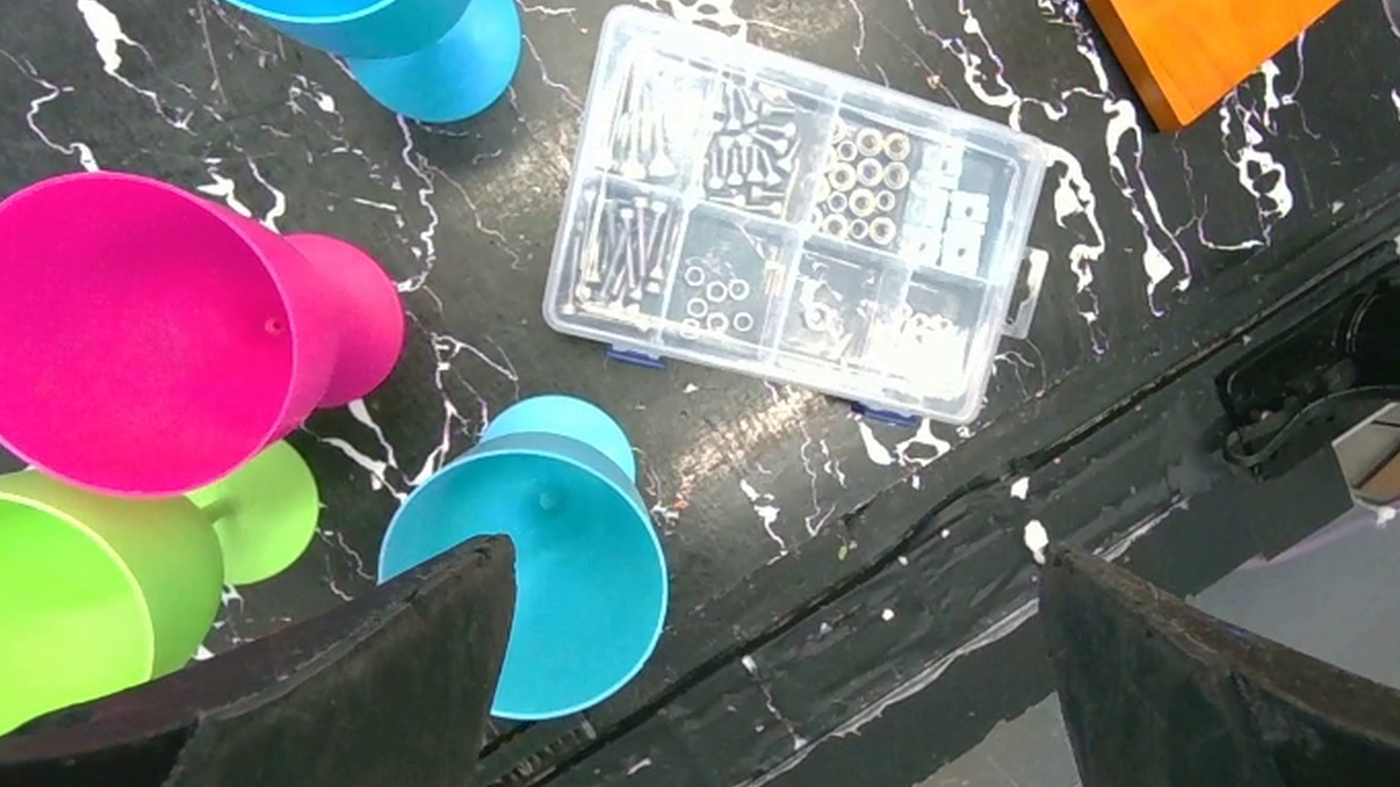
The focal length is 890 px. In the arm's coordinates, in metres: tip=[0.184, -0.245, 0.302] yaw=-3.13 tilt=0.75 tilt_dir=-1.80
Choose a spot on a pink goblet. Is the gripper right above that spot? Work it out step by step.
Pink goblet: at (118, 333)
Where the gripper would land: (652, 403)
Gap right in the image ≈ -0.175 m
Gap up in the image ≈ 0.035 m
Image right, in the arm's axes = (cos(yaw), sin(yaw)) = (cos(-3.13), sin(-3.13)) = (-1.000, -0.012)
Image up, in the arm's axes = (-sin(yaw), cos(yaw)) = (0.012, -1.000)
Move = gap right × image right + gap up × image up = -0.175 × (-1.000, -0.012) + 0.035 × (0.012, -1.000) = (0.175, -0.033) m
Target = tip + move = (0.184, -0.245) + (0.175, -0.033) = (0.359, -0.278) m
Distance to move = √(0.175² + (-0.033)²) = 0.178 m
Lined up (within 0.02 m)? 0.178 ≥ 0.02, so no
